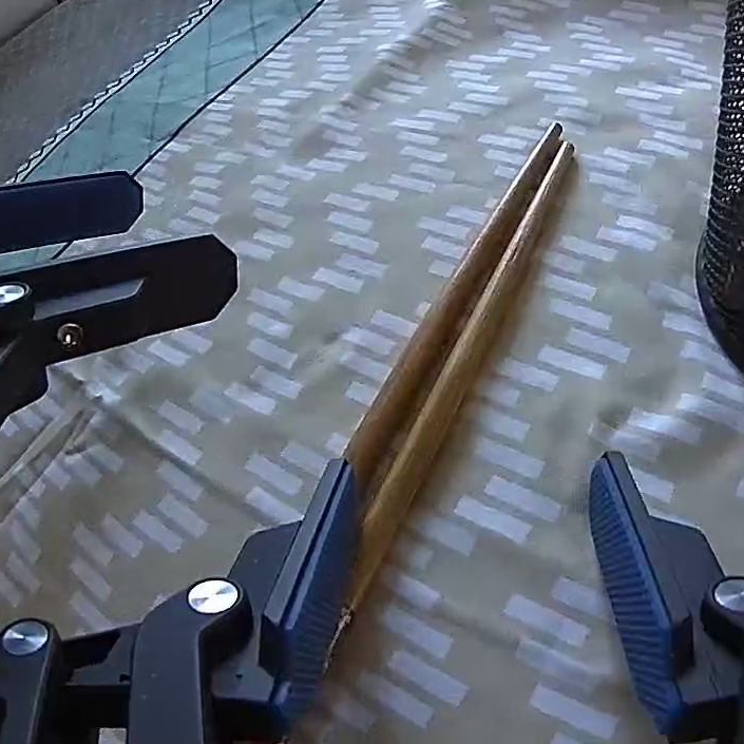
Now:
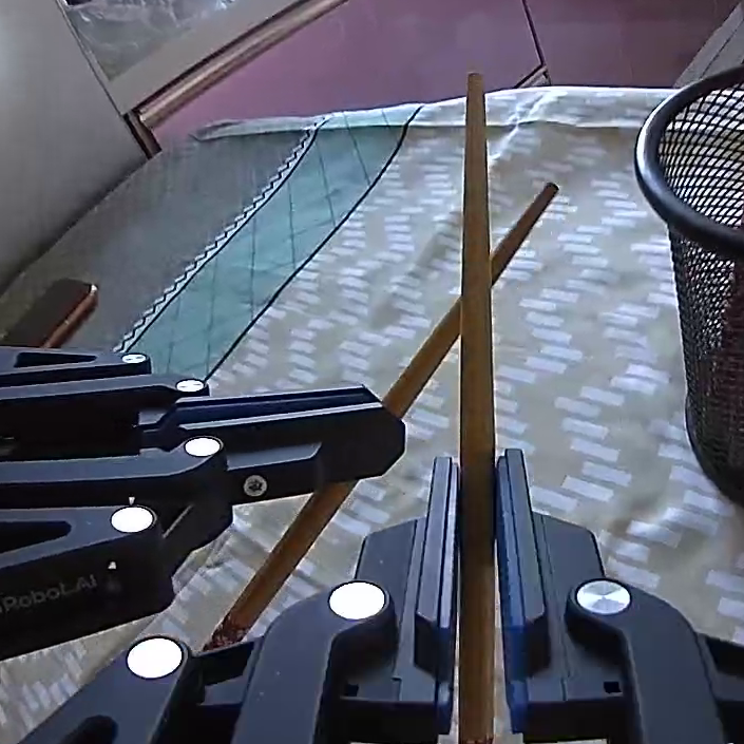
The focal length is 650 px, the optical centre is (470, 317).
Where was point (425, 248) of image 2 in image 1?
[364, 78]
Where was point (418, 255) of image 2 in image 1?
[355, 85]
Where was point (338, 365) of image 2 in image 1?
[248, 202]
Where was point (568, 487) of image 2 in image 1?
[546, 358]
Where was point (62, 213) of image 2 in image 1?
out of view
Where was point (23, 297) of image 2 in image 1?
out of view
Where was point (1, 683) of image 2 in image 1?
out of view
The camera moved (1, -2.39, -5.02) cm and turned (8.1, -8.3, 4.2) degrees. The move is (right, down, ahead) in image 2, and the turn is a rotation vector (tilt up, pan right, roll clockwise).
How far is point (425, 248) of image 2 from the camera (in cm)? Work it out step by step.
Same point in image 1: (364, 78)
Lens distortion: too large to triangulate
Estimated depth ≈ 30.0 cm
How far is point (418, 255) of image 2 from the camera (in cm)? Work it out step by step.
Same point in image 1: (355, 85)
Lens distortion: too large to triangulate
Estimated depth ≈ 29.9 cm
